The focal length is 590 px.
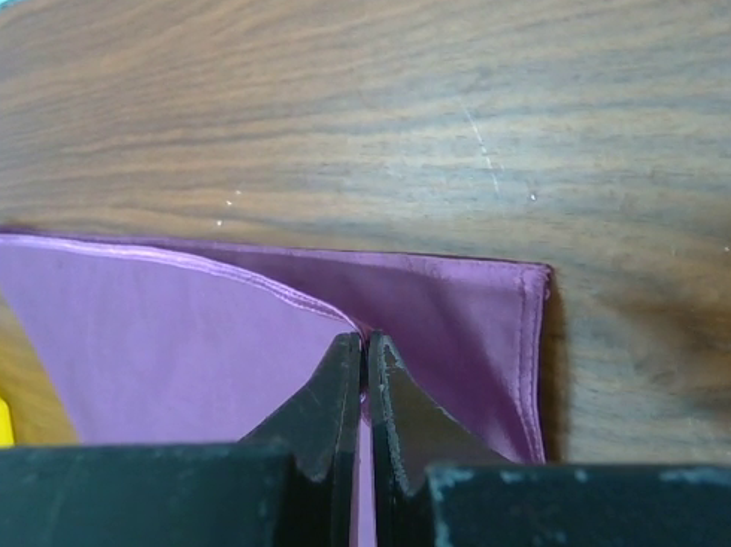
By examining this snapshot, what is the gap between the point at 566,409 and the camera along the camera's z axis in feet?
0.558

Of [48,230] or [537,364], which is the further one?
[48,230]

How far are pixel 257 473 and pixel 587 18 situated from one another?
0.149 m

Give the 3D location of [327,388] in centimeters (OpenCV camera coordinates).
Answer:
(-0.7, 2.0, 10.3)

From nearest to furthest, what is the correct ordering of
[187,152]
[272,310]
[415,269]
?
[415,269] < [272,310] < [187,152]

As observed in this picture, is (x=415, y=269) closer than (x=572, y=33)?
No

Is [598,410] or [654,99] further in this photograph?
[598,410]

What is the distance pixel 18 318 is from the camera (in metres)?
0.472

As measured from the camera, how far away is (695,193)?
0.451 ft

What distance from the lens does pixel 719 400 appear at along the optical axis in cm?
14.2

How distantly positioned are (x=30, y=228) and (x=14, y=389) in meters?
0.188

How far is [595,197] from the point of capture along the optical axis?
0.501 feet

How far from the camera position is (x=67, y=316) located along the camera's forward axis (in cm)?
40.4

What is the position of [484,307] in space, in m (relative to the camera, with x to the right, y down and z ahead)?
(0.036, 0.010, 0.179)

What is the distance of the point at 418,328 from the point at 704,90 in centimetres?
10.7

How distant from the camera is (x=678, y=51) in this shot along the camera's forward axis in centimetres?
13.4

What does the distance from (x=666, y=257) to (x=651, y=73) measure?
0.146 feet

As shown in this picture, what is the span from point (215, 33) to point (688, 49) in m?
0.182

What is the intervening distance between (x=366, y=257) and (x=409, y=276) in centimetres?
2.0

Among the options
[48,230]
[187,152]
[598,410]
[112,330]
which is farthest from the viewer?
[48,230]

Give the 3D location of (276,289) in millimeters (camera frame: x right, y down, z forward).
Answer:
(-37, 7, 245)

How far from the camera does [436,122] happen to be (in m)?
0.181

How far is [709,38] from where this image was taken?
12.9 centimetres
